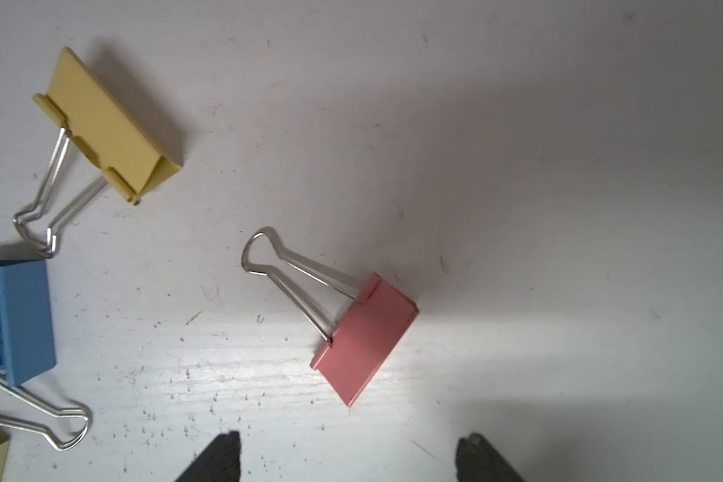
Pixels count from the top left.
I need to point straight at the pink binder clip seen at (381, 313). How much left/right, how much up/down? 0.014 metres to the right, then 0.006 metres up.
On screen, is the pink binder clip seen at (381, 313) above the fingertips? Yes.
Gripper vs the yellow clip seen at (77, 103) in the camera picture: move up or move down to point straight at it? Up.
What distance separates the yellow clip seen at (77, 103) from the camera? 0.127 metres.
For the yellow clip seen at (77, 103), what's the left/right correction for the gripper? 0.107 metres to the left.
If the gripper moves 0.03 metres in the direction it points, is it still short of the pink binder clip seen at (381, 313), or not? Yes.
